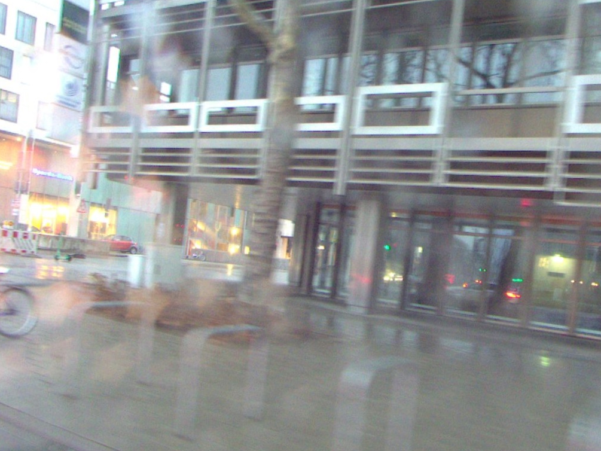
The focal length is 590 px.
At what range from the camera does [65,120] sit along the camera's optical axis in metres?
19.6

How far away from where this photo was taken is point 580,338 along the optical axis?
1457cm

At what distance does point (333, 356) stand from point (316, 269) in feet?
35.0

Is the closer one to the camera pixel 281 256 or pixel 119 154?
pixel 281 256

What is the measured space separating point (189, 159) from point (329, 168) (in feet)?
19.6

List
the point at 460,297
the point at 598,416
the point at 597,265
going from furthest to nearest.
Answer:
the point at 597,265 → the point at 460,297 → the point at 598,416

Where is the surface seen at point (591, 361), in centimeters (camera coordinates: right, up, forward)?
(583, -260, 1115)

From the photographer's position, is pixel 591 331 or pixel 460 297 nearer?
pixel 591 331

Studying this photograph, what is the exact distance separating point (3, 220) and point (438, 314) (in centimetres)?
1933

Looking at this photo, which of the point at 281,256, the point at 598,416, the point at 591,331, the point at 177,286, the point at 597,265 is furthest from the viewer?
the point at 597,265

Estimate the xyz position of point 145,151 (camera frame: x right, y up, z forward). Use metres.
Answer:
(-4.74, 2.16, 19.07)

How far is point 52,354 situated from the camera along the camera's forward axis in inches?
287

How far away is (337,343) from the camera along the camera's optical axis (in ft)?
33.9

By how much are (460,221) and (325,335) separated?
7.61 metres

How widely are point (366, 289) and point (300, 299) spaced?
303 centimetres

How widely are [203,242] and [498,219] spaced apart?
65.1m

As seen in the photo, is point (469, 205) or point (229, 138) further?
point (229, 138)

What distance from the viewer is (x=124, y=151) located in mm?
20721

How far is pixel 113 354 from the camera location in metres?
7.57

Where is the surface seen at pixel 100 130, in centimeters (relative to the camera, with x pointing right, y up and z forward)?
(-631, 287, 1991)

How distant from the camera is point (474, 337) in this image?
13.1 metres

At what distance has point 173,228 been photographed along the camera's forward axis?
19.7 metres

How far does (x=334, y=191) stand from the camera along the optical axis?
52.7 feet
